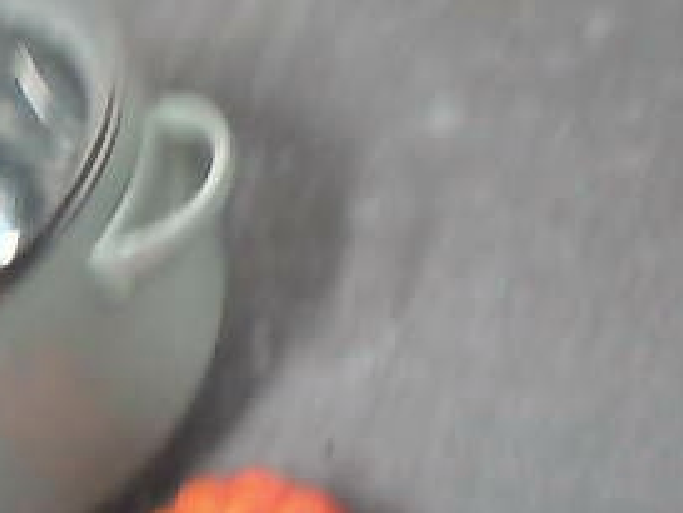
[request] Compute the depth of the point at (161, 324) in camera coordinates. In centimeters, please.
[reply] Around 39.1 cm
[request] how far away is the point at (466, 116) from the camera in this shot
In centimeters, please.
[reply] Around 53.2 cm
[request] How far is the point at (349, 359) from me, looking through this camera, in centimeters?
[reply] Around 45.5 cm
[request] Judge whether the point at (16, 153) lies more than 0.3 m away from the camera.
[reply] Yep
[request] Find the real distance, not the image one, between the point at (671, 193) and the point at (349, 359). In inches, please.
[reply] Around 5.9 in
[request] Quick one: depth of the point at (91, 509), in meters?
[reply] Around 0.395 m
